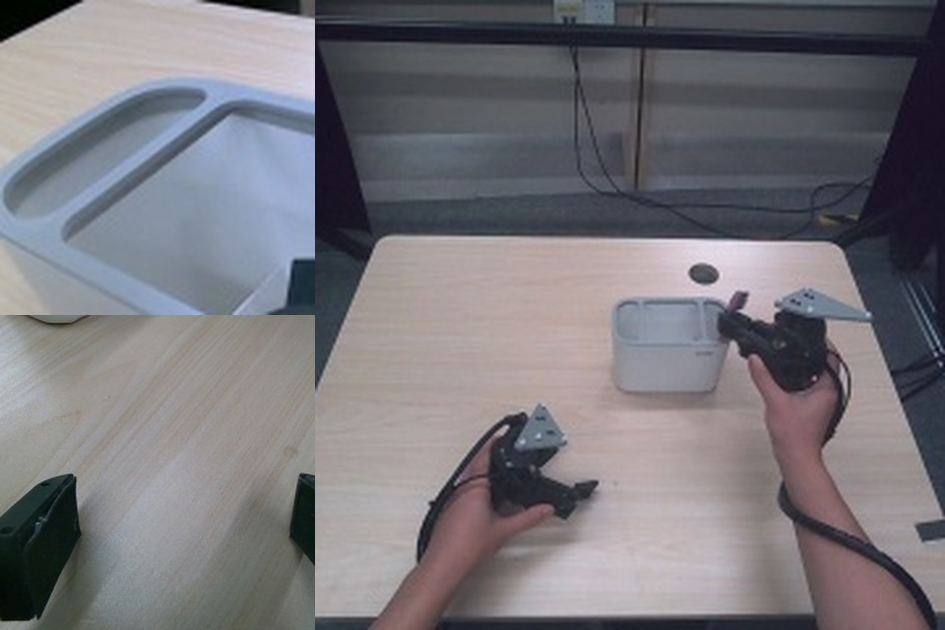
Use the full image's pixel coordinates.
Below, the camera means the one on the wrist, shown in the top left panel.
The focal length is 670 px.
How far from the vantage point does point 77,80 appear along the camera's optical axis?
1.751ft

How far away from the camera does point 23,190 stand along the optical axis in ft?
0.667

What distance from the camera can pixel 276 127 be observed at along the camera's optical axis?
19.7 cm

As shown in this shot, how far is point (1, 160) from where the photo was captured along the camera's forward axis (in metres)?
0.465

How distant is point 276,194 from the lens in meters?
0.219

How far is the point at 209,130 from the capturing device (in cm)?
20.3

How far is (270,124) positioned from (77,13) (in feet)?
1.600

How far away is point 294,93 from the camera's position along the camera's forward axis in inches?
16.79

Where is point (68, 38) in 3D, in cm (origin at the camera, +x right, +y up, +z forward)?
(-7.0, 10.1, 61.5)

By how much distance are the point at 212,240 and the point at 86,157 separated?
57mm

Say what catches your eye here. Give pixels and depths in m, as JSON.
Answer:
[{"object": "grey holder", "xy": [102, 215], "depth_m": 0.184}]

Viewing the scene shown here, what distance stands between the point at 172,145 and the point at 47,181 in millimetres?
40

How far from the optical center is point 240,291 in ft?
0.871

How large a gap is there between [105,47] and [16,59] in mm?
78

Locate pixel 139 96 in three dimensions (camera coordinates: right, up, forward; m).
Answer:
(-0.005, 0.019, 0.223)
